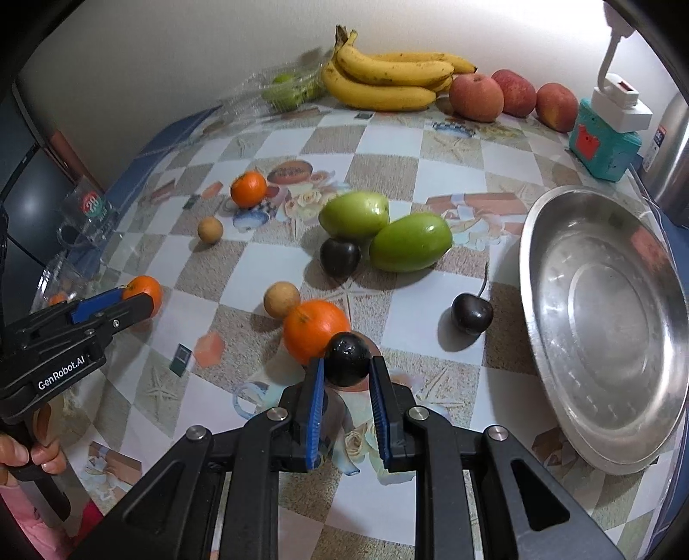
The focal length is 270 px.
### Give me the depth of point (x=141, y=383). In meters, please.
0.184m

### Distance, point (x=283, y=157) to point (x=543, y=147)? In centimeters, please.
32.4cm

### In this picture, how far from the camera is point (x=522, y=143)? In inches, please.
8.8in

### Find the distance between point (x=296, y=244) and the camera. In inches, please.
8.4in

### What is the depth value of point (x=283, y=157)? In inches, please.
10.7in

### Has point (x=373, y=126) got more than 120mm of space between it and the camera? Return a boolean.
true

